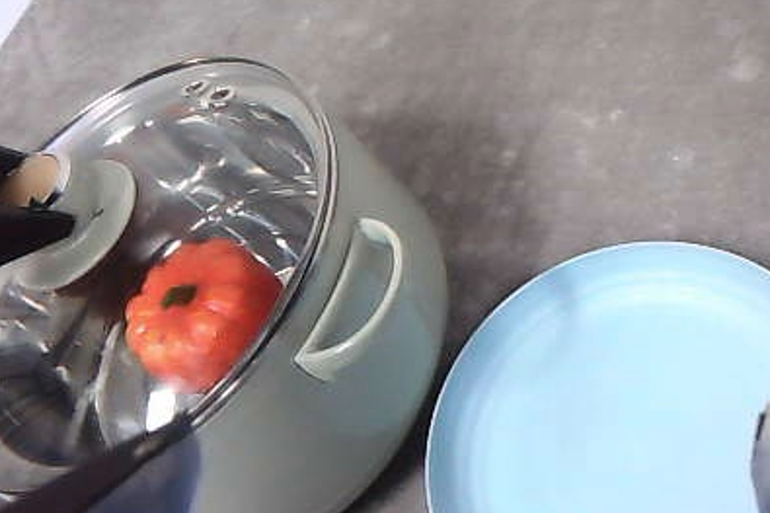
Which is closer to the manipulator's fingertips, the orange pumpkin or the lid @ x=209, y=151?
the orange pumpkin
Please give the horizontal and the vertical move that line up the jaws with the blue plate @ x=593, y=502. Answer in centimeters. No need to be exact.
right: 5 cm, then down: 18 cm
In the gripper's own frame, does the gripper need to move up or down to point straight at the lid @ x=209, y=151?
down
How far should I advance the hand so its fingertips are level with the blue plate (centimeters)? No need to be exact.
22 cm
